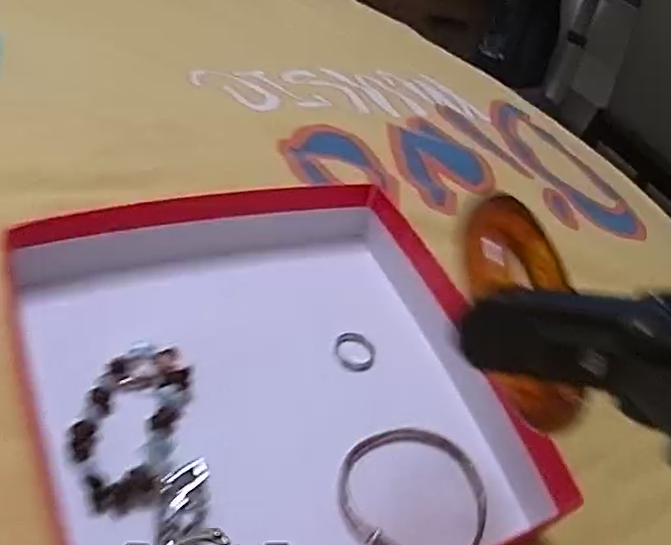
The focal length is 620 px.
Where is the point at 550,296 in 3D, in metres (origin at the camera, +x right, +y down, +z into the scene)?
(0.051, 0.004, 0.140)

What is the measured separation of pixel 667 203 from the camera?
42.70 inches

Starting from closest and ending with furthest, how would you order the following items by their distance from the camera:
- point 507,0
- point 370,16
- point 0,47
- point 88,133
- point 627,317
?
point 627,317 → point 88,133 → point 0,47 → point 370,16 → point 507,0

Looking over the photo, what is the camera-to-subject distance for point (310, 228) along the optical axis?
343mm

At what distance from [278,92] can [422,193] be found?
0.549ft

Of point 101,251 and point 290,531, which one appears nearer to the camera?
point 290,531

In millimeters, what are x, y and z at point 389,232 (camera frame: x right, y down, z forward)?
(31, -23, 343)

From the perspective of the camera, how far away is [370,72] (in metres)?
0.63

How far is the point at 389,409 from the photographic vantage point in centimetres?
28.4

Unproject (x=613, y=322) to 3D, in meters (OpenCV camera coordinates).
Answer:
(0.058, 0.008, 0.118)

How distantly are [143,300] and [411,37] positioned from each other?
66.7 centimetres

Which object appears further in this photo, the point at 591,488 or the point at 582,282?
the point at 582,282

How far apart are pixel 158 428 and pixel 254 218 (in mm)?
129

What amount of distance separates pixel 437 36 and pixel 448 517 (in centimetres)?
187.2

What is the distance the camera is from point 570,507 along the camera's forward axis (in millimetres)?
230

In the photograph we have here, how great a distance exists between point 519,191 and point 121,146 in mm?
305

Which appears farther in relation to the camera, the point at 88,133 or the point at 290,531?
the point at 88,133

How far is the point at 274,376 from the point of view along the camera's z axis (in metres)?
0.28

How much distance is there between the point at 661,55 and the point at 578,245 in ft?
2.73

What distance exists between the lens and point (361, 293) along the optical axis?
0.34 m

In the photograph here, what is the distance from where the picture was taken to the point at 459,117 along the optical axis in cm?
57.9

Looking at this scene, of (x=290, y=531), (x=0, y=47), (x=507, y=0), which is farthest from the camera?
(x=507, y=0)

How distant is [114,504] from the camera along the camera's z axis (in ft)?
0.69
